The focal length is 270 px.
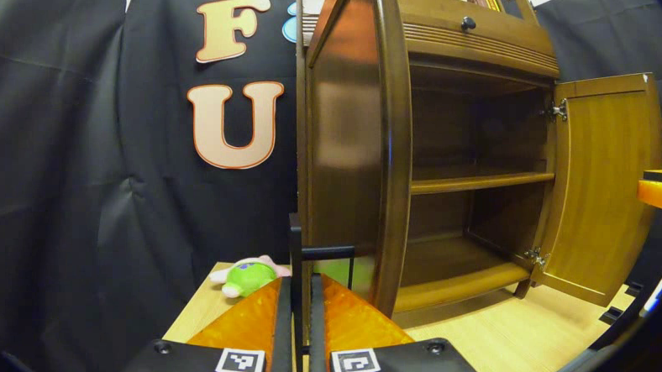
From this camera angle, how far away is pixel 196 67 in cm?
77.0

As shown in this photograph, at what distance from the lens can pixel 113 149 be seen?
66.4cm

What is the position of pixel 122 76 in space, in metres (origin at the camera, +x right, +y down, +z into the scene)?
(-0.741, -0.425, 0.667)

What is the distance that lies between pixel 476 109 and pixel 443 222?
43.5 cm

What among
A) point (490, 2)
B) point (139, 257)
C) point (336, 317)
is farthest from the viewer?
point (139, 257)

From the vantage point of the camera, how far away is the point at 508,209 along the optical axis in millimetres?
658

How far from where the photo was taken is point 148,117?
0.76 meters

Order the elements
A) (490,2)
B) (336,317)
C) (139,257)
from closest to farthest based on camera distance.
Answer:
(336,317) → (490,2) → (139,257)

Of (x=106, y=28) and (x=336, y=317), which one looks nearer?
(x=336, y=317)

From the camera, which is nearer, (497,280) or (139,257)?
(497,280)

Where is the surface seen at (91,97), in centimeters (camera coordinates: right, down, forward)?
(-73.3, -28.5, 53.5)

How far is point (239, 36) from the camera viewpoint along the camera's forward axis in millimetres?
770

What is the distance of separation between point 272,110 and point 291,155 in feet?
0.60

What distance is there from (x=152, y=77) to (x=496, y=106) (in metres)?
1.17

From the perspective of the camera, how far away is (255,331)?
86mm

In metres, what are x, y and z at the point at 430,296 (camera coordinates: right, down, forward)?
(0.220, 0.276, 0.512)

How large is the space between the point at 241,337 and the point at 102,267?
2.820 feet

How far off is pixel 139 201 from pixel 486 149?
116.5 cm

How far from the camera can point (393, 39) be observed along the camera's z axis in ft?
0.34

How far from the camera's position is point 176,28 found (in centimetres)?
72.9

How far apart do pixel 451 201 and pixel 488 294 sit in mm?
378

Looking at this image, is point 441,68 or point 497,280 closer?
point 441,68

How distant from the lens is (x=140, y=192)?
0.76 meters
